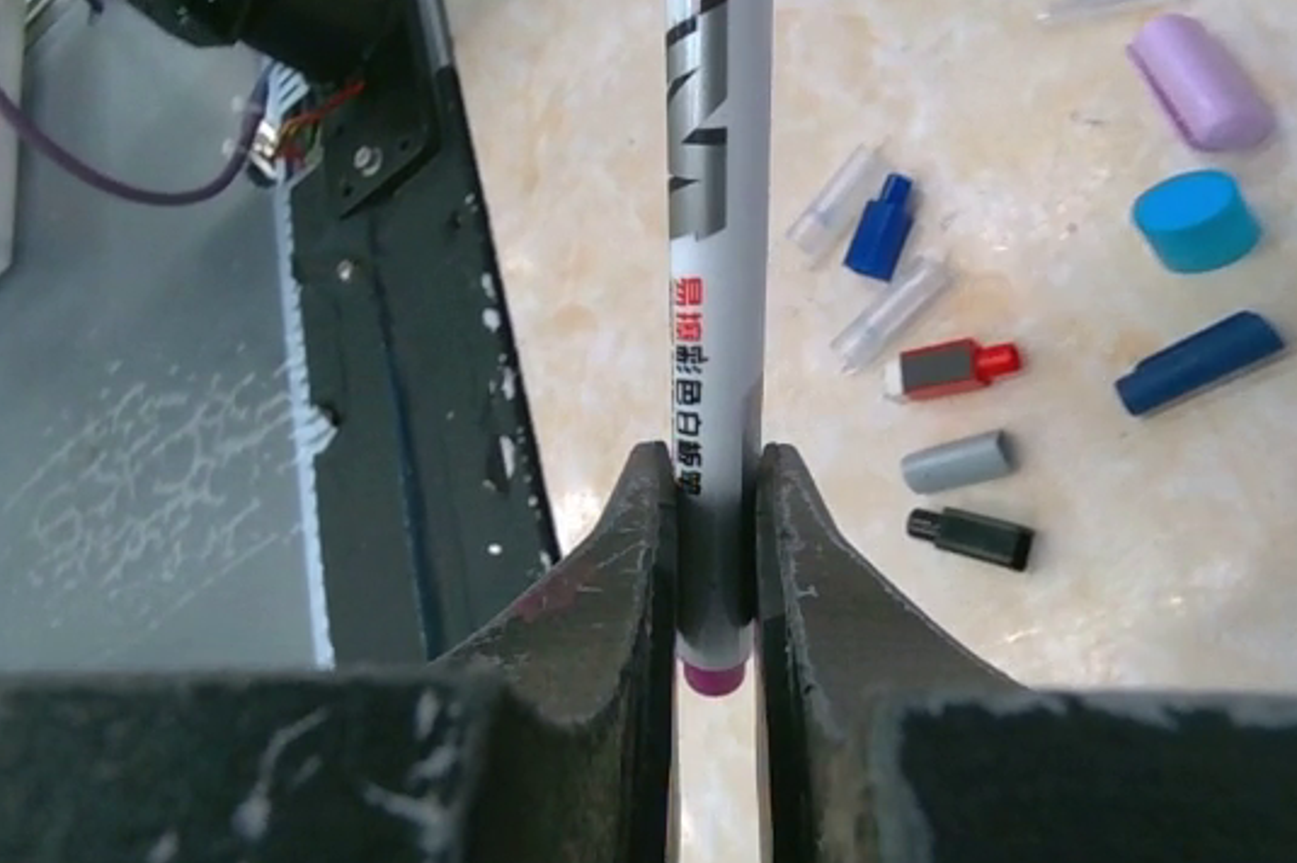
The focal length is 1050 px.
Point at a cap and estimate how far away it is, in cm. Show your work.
Pixel: (1196, 219)
Edge pixels: (1151, 246), (1241, 198)
Apparent span = √((1241 - 1151)² + (246 - 198)²) = 102 px
Actual span ≈ 2.4 cm
Distance = focal length · actual span / apparent span = 1050 · 2.4 / 102 = 24.7 cm
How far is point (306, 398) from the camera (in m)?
0.479
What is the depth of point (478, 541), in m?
0.401
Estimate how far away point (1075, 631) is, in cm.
27.6
